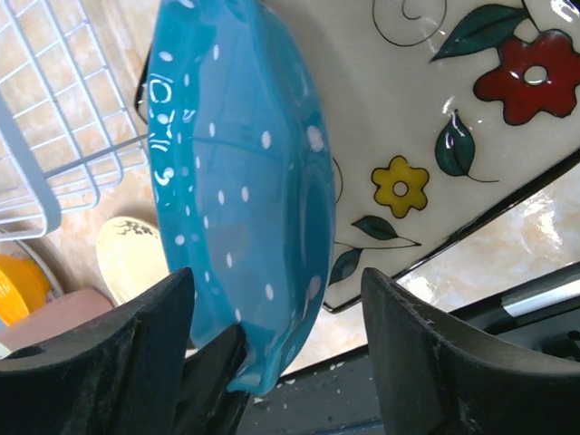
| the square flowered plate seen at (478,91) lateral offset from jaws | Right: 0.09 m |
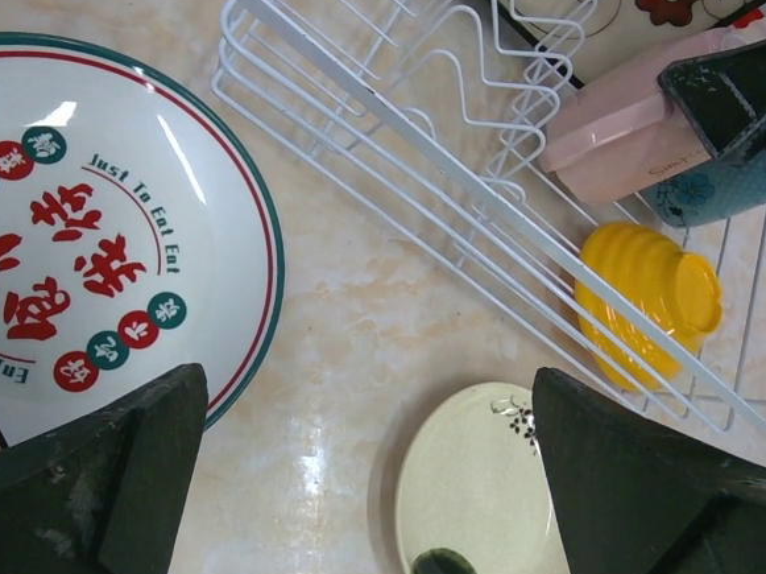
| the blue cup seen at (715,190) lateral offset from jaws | Right: 0.25 m |
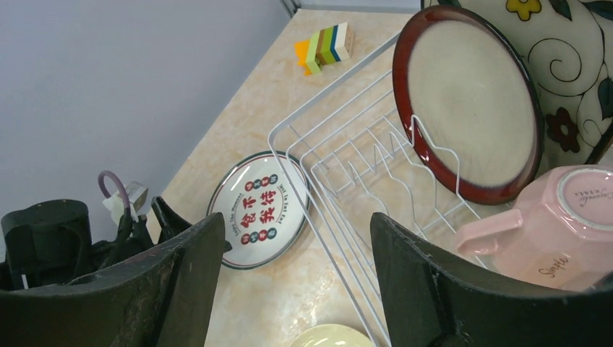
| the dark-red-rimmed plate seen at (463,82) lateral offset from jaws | Right: 0.16 m |
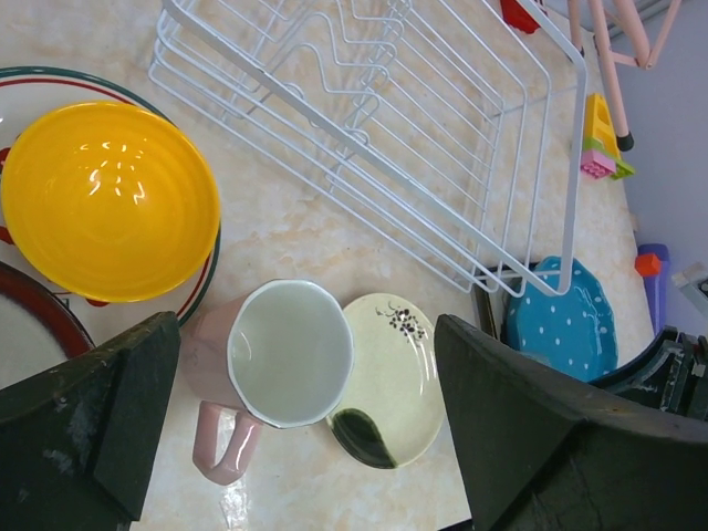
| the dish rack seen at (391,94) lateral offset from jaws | Right: 0.10 m |
